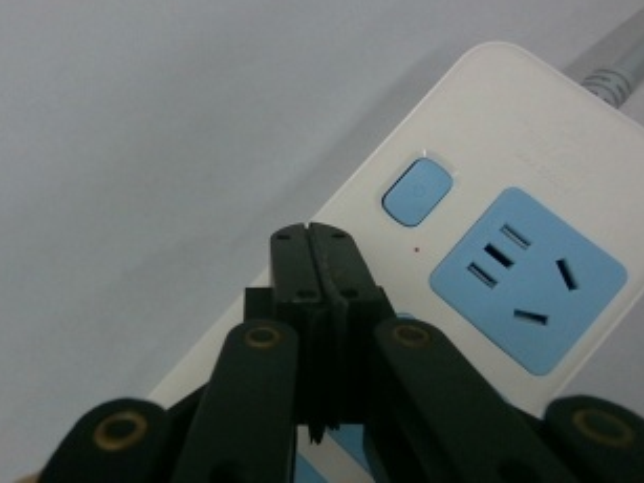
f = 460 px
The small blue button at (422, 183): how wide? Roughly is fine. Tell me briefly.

The estimated width of the small blue button at (422, 183) is 11 mm.

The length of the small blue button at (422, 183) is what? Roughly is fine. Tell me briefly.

Lengthwise, the small blue button at (422, 183) comes in at around 18 mm.

